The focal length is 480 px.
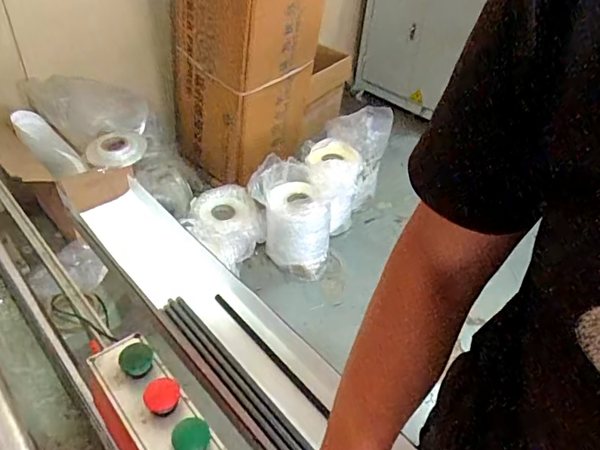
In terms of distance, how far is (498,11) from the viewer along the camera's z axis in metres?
0.311

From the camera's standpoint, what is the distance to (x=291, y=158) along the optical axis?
5.863 ft

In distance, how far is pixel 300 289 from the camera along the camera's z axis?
1.759m

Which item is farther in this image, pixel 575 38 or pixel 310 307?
pixel 310 307

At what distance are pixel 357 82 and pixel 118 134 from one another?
57.00 inches

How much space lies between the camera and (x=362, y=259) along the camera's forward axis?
1846 mm

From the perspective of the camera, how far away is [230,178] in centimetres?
252.7

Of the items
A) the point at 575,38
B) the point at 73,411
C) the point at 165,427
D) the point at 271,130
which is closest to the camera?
the point at 575,38

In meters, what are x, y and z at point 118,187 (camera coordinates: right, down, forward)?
(-0.687, -0.142, 1.790)

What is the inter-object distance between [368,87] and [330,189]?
4.155 ft

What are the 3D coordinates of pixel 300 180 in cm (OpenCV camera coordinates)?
(0.3, -16.9, 178.2)

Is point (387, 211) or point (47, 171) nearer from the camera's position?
point (47, 171)

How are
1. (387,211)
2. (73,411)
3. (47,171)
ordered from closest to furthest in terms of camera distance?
1. (73,411)
2. (47,171)
3. (387,211)

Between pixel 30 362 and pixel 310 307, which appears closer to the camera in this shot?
pixel 30 362

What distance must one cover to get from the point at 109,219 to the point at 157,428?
0.526 m

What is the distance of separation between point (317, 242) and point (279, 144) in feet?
3.125

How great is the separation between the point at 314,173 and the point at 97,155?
0.784 m

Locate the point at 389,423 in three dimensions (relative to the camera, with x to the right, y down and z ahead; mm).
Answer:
(83, 183, 447)

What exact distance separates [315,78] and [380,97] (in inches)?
22.36

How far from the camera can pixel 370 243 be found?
188.6 centimetres

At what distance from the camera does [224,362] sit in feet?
2.234

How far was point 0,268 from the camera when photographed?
2.898ft

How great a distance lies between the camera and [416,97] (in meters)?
2.676
